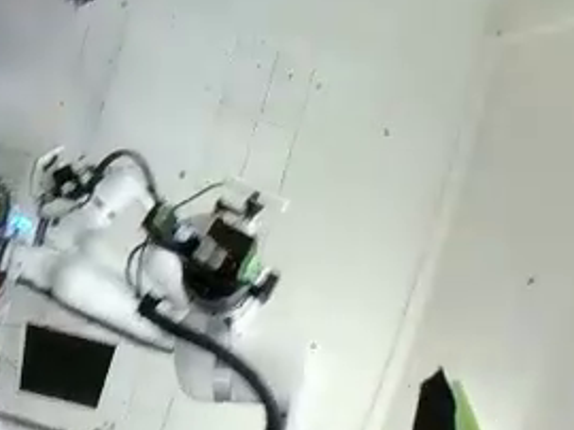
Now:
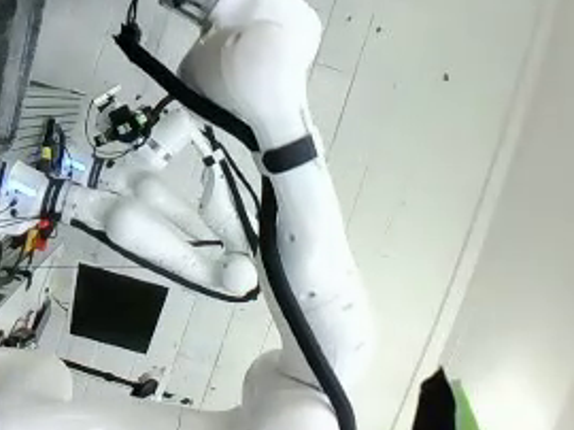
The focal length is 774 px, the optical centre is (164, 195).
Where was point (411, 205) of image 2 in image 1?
[356, 258]
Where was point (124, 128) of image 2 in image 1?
[68, 187]
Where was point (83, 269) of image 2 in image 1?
[31, 327]
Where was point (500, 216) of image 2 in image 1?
[445, 265]
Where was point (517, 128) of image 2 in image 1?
[460, 178]
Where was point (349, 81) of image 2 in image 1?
[292, 137]
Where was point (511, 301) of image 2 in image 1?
[458, 348]
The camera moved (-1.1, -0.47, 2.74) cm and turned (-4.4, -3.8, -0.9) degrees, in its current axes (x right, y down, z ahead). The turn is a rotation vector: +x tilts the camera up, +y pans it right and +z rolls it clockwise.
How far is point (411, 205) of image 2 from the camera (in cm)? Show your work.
Match in image 1: (356, 258)
Lens distortion: too large to triangulate
Depth: about 378.1 cm
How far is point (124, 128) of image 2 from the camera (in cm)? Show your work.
Match in image 1: (68, 187)
Lens distortion: small
Without the rotation = (68, 187) rotated by (4.4, 3.8, 0.9) degrees = (120, 126)
Disparity in x = 120 - 124 = -4 px, too small to triangulate
Depth: about 197.3 cm
